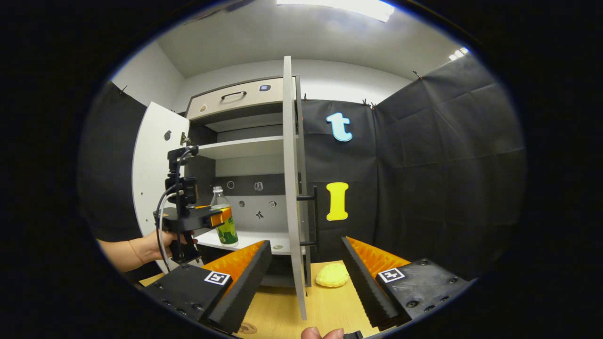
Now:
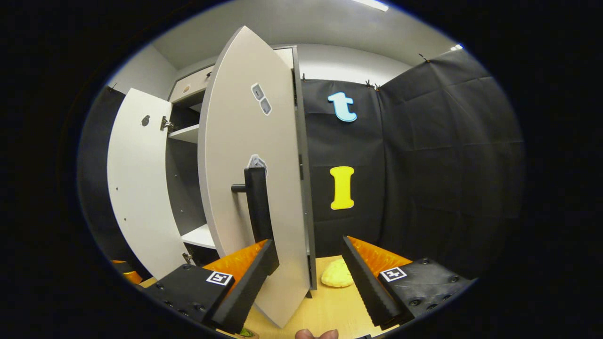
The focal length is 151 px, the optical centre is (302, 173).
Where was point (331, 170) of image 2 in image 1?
[328, 186]
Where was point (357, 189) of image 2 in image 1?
[351, 202]
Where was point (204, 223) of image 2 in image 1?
[214, 227]
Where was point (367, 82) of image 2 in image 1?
[364, 101]
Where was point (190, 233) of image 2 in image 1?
[202, 235]
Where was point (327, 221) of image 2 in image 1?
[323, 231]
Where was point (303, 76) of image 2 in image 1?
[304, 96]
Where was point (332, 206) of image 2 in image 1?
[328, 217]
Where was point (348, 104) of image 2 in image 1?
[345, 124]
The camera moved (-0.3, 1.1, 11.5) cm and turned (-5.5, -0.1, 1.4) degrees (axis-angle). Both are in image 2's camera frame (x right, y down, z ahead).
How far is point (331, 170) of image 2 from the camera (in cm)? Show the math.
In image 1: (328, 186)
Lens distortion: small
Corrected for the turn = (328, 186) rotated by (5.5, 0.1, -1.4) degrees = (328, 171)
Shift in x = 328 - 331 = -3 px, too small to triangulate
Depth by eye ~ 97.6 cm
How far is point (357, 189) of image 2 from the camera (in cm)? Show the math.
In image 1: (351, 202)
Lens distortion: small
Corrected for the turn = (351, 202) rotated by (5.5, 0.1, -1.4) degrees = (351, 186)
Shift in x = 351 - 357 = -6 px, too small to triangulate
Depth by eye ~ 99.5 cm
